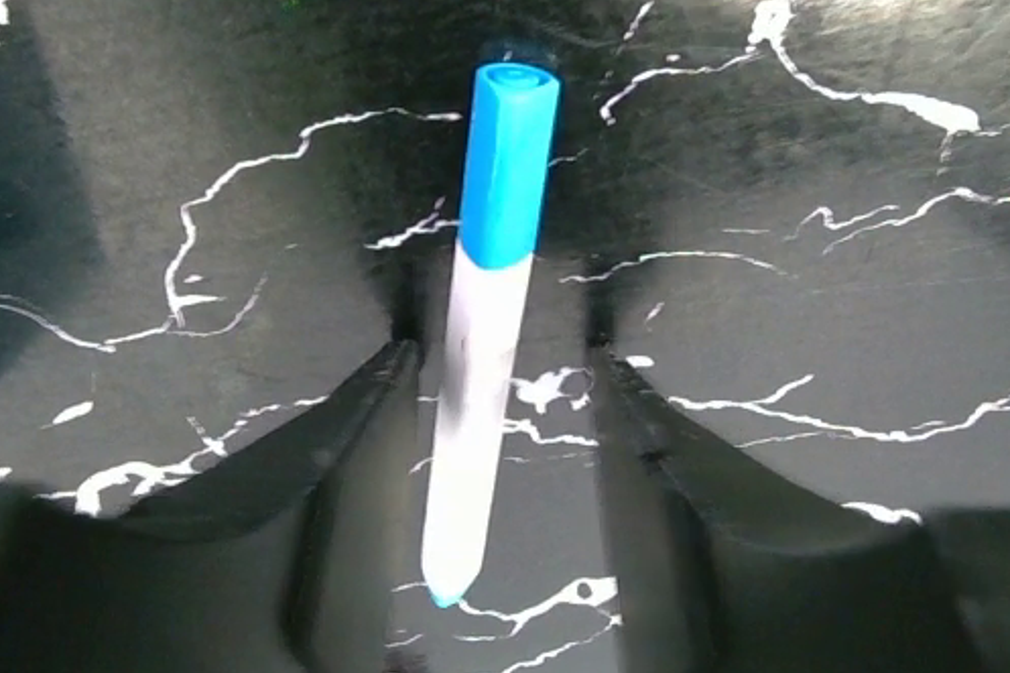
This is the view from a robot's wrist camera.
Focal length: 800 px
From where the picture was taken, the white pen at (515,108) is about 11.4 centimeters away.
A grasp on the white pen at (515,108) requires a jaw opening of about 1.2 centimeters.
